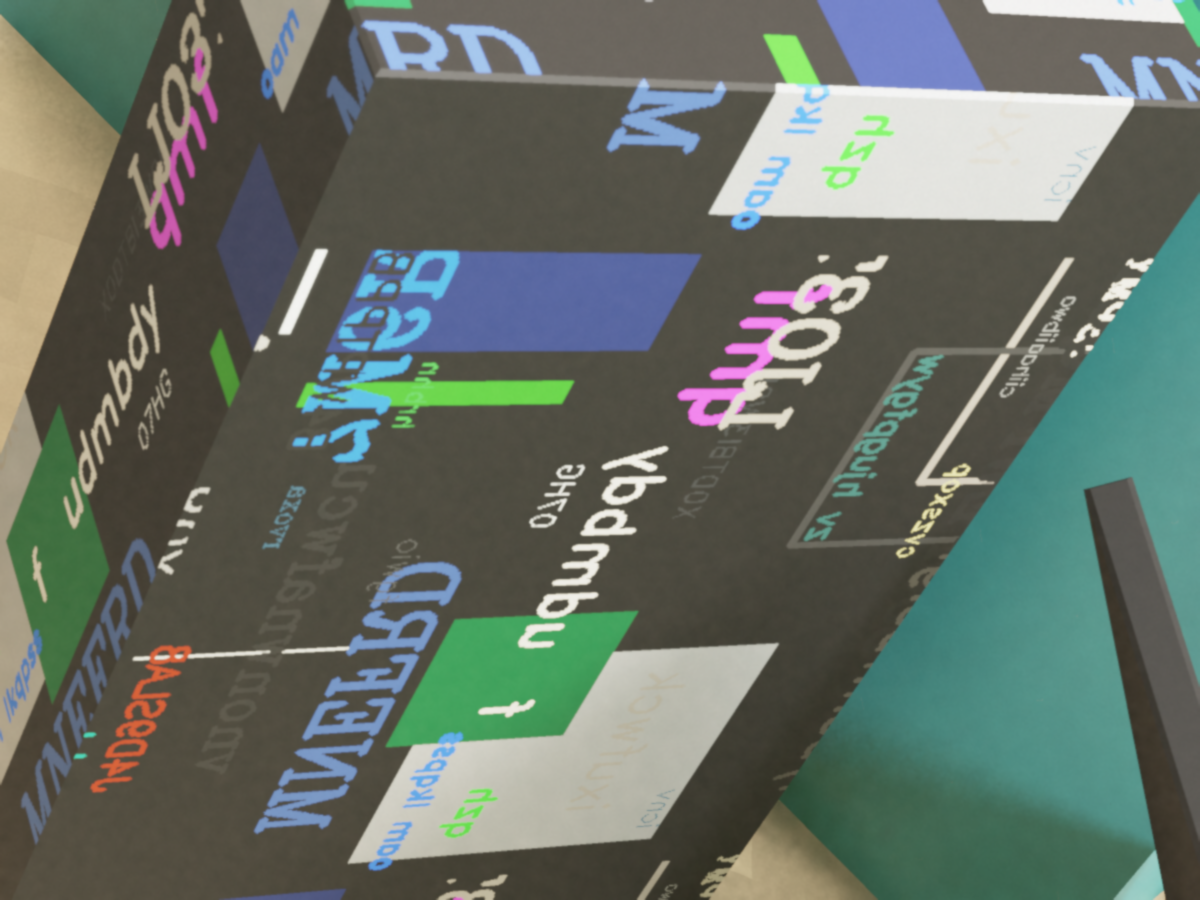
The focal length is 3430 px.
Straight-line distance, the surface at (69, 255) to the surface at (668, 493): twenty-three centimetres.
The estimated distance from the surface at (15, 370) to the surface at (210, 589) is nineteen centimetres.
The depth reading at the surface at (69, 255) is seventy-four centimetres.
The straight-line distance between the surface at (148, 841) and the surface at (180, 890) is two centimetres.
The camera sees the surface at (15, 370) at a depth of seventy-one centimetres.
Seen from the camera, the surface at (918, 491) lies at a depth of fifty-eight centimetres.
